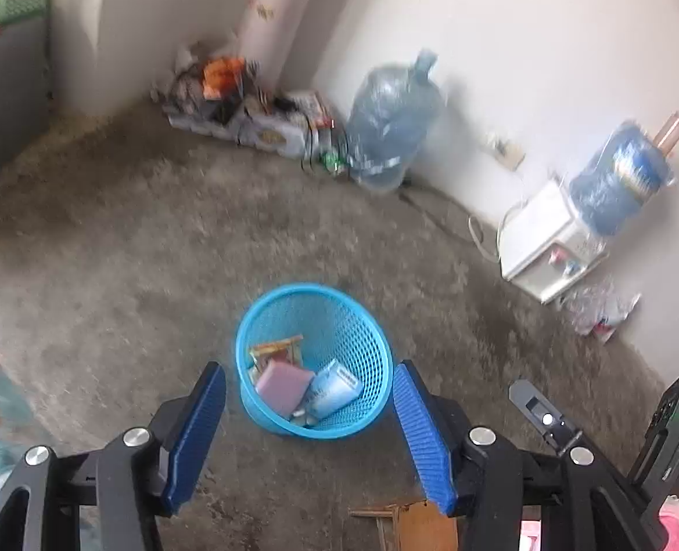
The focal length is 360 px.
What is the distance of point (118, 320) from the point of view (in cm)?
61.7

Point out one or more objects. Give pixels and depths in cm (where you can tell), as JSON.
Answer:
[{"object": "light blue packet", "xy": [335, 390], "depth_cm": 58.7}, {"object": "pink sponge", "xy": [283, 384], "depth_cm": 58.6}, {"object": "yellow-red snack wrapper", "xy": [277, 350], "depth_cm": 59.5}, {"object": "blue mesh wastebasket", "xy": [370, 352]}, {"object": "water jug", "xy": [390, 123]}, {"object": "white dispenser", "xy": [547, 242], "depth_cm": 107.2}]

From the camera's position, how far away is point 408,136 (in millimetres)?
1043

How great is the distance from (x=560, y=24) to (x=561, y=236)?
730mm

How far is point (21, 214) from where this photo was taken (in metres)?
0.62

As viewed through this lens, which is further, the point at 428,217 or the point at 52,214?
the point at 428,217

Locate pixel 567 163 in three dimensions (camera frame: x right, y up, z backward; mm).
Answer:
(863, 418, -1099)

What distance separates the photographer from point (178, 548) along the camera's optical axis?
1.421ft

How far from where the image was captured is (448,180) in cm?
132.0

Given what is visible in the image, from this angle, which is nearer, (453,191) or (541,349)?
(541,349)

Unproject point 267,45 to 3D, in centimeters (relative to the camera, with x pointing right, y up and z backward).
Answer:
(-21.3, 73.0, -94.4)

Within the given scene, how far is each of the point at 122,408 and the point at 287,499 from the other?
35.1 centimetres

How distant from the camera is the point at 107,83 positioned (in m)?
0.80

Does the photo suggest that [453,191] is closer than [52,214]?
No

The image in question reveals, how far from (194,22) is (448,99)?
95.4 cm

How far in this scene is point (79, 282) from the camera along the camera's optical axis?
0.62 metres

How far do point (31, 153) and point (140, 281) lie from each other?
1.987 feet

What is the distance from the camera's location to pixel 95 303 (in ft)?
2.01
